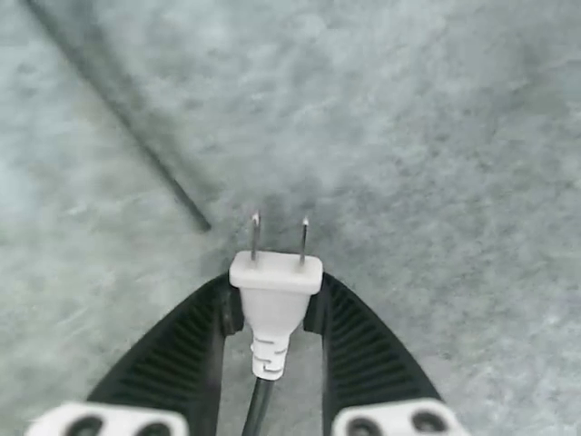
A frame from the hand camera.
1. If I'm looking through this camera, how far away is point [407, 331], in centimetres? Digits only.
13.7
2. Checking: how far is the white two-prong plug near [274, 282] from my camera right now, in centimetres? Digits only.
10.7
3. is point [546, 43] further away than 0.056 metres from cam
Yes.
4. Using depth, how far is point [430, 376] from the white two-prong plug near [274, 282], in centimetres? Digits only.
7.6
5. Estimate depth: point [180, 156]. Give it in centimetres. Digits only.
10.9
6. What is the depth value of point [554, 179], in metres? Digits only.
0.123
